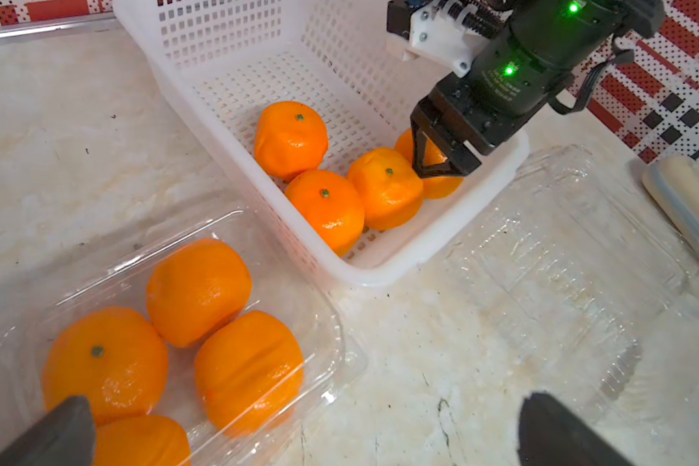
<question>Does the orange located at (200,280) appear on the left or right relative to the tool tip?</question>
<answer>I'm going with left.</answer>
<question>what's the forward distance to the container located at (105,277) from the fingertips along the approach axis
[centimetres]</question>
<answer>Roughly 21.6 cm ahead of the tips.</answer>
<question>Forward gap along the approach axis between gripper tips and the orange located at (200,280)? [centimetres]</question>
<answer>Looks like 17.4 cm.</answer>
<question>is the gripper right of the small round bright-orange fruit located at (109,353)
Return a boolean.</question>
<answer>true</answer>
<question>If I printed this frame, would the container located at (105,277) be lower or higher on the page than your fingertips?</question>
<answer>The container located at (105,277) is higher in the frame.</answer>
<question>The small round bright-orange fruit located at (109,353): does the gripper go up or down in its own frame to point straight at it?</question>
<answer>Move the gripper down.</answer>
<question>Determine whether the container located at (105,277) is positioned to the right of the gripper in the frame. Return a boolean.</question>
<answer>false</answer>
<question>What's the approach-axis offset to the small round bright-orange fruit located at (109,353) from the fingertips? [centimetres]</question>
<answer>13.0 cm forward.</answer>
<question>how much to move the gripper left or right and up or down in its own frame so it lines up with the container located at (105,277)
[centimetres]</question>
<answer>You'd move 16.0 cm left and 14.2 cm down.</answer>
